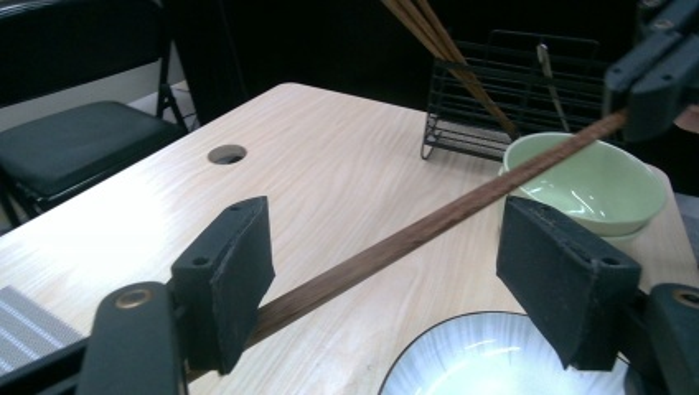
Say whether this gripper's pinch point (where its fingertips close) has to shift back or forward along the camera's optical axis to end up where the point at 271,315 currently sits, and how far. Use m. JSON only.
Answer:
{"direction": "back", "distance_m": 0.031}

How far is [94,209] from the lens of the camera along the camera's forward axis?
37.4cm

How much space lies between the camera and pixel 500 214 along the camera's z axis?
373 millimetres

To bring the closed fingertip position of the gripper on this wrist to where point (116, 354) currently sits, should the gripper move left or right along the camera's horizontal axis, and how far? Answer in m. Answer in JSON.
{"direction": "left", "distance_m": 0.043}

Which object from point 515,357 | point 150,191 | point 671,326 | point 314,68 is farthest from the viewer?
point 314,68

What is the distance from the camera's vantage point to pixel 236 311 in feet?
0.239

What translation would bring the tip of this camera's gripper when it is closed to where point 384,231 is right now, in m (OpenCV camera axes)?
(0.025, 0.027, 0.246)

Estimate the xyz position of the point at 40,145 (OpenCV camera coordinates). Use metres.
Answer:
(-0.773, -0.129, 0.884)

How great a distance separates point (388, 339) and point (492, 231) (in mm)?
167

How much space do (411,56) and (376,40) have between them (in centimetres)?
12.7

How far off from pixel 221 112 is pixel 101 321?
5.434 feet

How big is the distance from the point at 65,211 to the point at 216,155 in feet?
0.559

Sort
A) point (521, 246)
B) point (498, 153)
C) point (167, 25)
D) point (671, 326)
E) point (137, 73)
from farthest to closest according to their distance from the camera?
point (137, 73)
point (167, 25)
point (498, 153)
point (521, 246)
point (671, 326)

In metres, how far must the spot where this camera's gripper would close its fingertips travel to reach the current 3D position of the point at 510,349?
0.186

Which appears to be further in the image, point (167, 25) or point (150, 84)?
point (150, 84)

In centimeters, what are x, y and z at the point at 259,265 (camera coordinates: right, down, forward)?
(-2.2, 1.6, 8.5)

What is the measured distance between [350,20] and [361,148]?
83.8cm

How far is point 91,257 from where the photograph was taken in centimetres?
32.4

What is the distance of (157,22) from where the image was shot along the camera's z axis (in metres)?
0.859

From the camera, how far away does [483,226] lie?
0.369 m

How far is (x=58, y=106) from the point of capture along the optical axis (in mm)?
1278

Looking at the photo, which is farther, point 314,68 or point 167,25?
point 314,68

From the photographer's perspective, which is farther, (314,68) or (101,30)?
(314,68)

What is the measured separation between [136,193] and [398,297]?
0.310 m

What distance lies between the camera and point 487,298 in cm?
29.9

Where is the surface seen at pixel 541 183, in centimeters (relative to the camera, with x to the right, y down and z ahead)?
(19.1, -1.4, 35.5)

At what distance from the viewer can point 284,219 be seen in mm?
371
